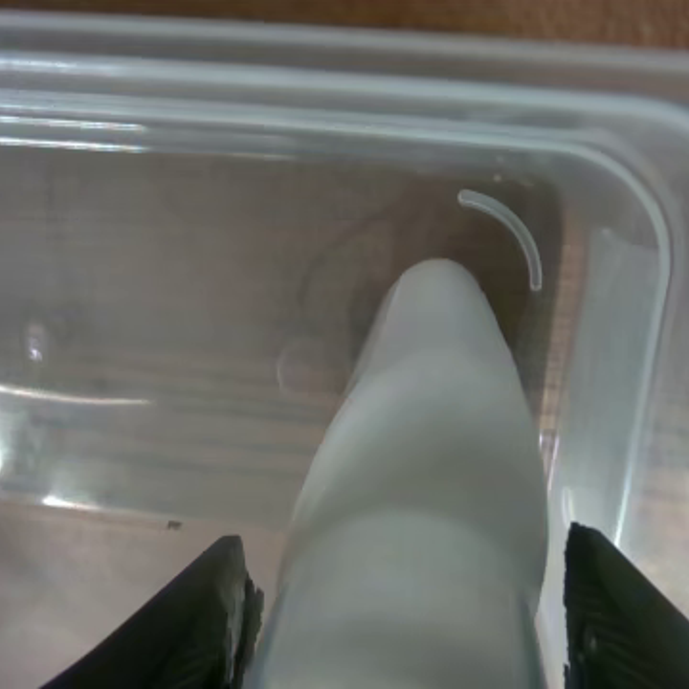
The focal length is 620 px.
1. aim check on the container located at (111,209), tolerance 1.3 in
no
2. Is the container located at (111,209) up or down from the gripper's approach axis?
up
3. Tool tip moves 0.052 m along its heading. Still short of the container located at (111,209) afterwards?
yes
